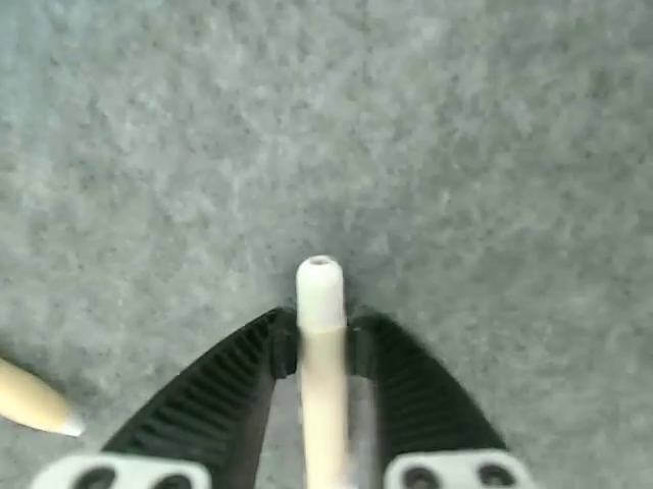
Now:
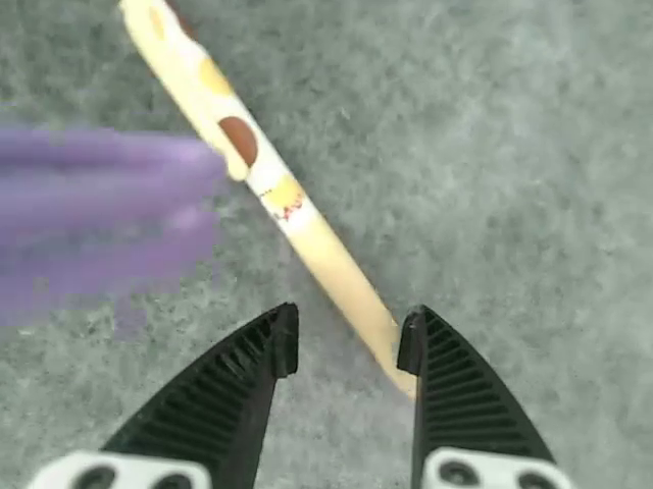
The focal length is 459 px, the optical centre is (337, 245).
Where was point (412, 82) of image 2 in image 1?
out of view
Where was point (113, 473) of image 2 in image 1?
on the gripper
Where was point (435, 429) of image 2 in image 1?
on the gripper
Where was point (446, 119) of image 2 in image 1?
out of view
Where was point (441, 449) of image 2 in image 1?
on the gripper
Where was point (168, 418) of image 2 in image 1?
on the gripper
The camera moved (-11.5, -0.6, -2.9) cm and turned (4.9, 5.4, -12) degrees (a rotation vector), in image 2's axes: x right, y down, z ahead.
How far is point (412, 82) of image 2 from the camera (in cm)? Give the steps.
Same point in image 1: out of view, so can't triangulate
Depth ≈ 11.7 cm
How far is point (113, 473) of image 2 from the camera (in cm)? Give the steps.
Same point in image 1: it moves with the camera, so can't triangulate
Depth ≈ 7.0 cm
